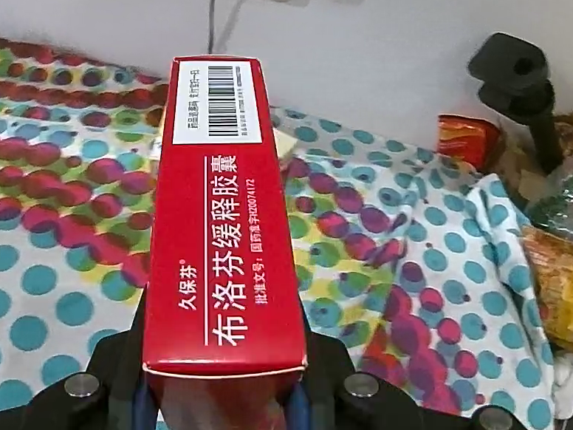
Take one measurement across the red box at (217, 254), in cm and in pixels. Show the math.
Actual size: about 2.9 cm
Endpoints: (151, 254), (292, 254)
Apparent size = 292 - 151 = 141 px
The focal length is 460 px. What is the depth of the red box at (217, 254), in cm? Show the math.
Depth = focal length * actual size / apparent size = 460 * 2.9 / 141 = 9.5 cm
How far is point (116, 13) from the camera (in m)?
0.436
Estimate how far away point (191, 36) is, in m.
0.439
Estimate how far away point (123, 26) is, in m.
0.444
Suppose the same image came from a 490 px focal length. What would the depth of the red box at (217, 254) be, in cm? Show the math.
Depth = focal length * actual size / apparent size = 490 * 2.9 / 141 = 10.1 cm
